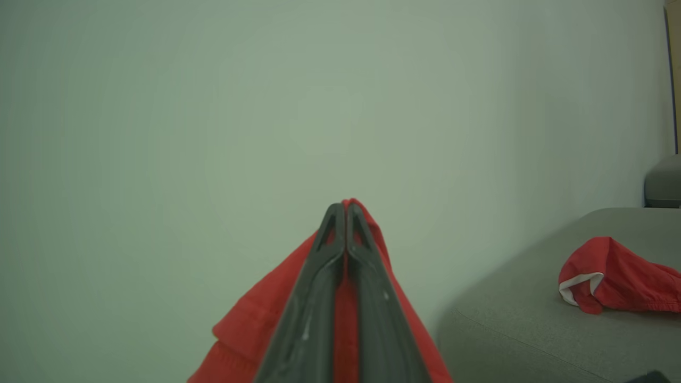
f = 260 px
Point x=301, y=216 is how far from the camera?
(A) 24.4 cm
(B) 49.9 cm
(B)
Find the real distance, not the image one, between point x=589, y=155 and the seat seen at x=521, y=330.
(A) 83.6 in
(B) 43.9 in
(B)
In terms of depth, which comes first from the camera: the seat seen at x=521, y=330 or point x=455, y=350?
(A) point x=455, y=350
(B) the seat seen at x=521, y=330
(B)
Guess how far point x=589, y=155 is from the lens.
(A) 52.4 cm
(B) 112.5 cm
(B)
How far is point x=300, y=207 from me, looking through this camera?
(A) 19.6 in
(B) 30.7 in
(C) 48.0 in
(A)
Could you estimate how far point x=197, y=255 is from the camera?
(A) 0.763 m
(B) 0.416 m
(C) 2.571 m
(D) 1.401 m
(B)
